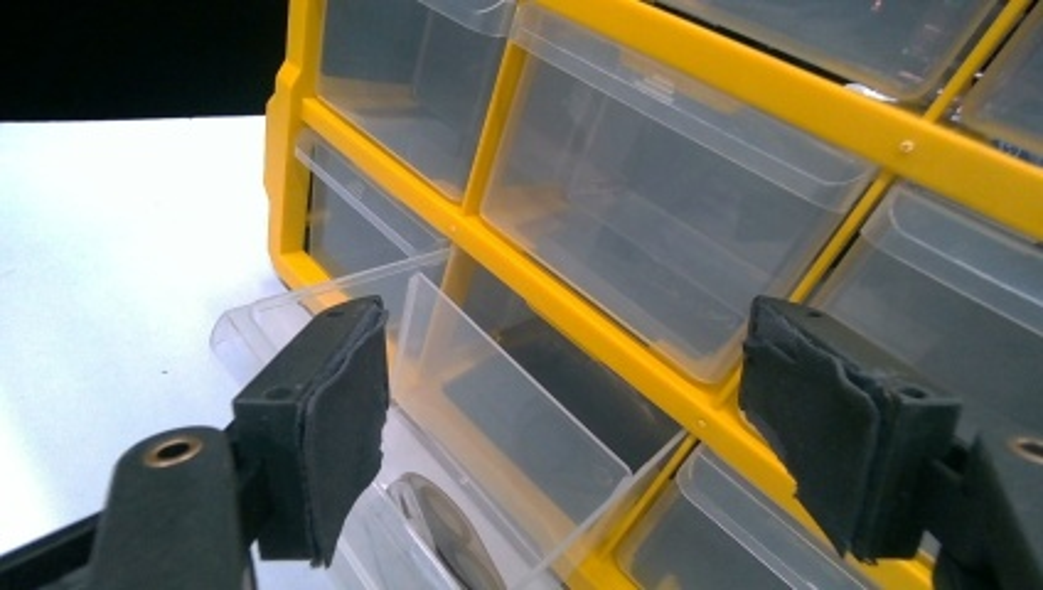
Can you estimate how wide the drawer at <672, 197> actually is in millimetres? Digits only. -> 79
